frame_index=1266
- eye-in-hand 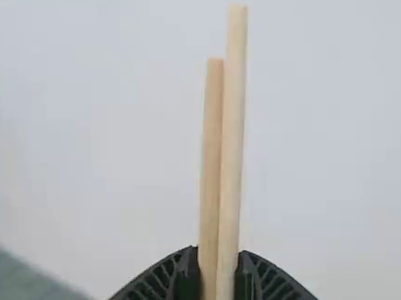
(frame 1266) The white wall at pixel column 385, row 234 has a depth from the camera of 359 millimeters.
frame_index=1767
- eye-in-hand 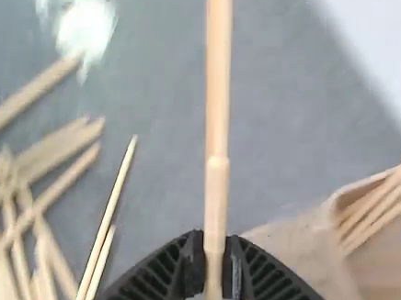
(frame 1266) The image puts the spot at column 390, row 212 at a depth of 353 millimeters.
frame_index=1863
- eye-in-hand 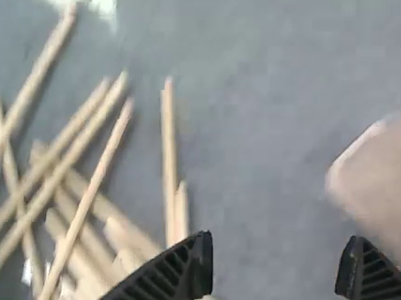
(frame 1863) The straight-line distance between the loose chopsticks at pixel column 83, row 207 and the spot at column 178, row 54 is 123 millimeters.
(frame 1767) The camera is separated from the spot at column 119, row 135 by 365 millimeters.
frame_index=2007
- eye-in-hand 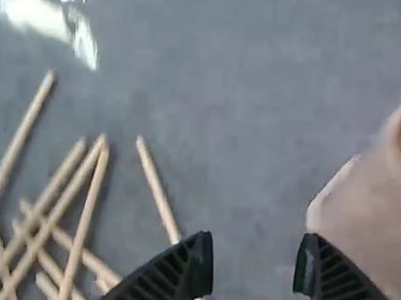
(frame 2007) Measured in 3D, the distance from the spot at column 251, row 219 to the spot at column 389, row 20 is 200 millimeters.
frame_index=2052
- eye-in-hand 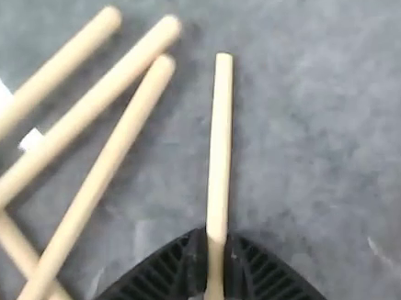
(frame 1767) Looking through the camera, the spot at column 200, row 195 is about 366 millimeters away.
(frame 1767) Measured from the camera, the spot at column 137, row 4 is 412 millimeters away.
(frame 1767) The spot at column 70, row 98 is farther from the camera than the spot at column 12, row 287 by 59 millimeters.
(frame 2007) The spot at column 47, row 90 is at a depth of 325 millimeters.
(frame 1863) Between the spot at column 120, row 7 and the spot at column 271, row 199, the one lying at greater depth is the spot at column 120, row 7.
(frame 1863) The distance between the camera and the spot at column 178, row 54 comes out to 303 millimeters.
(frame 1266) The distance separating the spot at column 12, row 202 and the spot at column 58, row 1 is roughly 250 millimeters.
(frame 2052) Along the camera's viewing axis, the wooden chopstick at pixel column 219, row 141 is 119 millimeters out.
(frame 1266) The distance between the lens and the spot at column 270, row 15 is 363 millimeters.
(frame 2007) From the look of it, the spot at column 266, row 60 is 324 millimeters from the camera.
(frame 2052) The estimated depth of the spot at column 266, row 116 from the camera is 120 millimeters.
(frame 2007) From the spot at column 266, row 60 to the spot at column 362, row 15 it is 89 millimeters.
